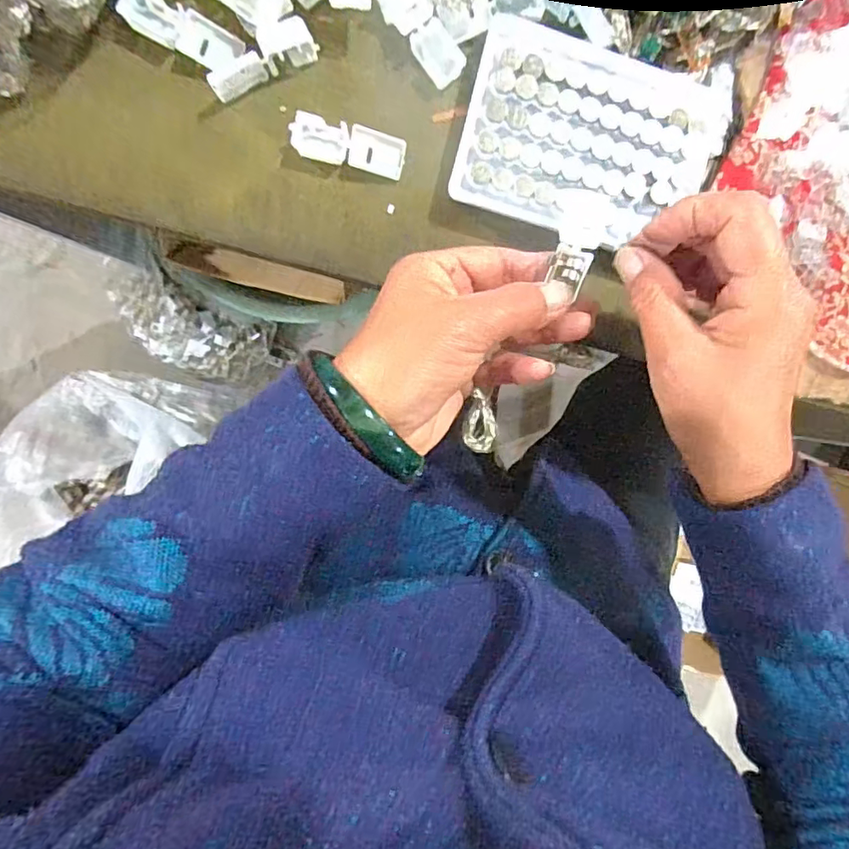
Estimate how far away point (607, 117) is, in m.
0.29
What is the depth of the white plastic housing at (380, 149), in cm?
28.6
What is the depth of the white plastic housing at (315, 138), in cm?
28.2
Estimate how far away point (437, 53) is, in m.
0.28
